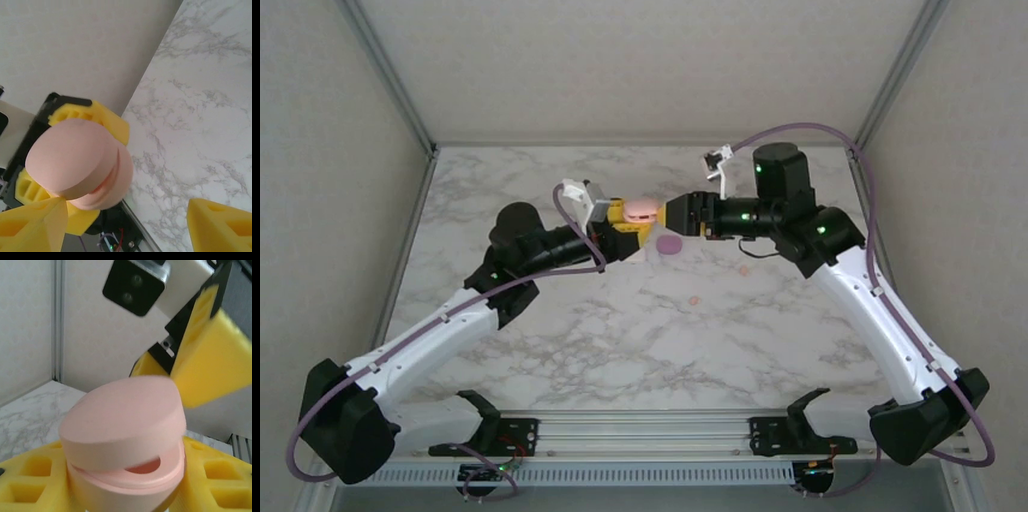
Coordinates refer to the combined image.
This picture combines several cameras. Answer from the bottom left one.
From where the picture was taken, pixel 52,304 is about 74 centimeters away.
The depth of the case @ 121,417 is 5 centimeters.
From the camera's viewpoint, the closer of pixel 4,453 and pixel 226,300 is pixel 226,300.
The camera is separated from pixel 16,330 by 64 centimeters.
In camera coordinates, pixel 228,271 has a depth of 10 centimeters.
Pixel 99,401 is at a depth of 7 centimeters.
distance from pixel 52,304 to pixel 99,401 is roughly 79 centimeters
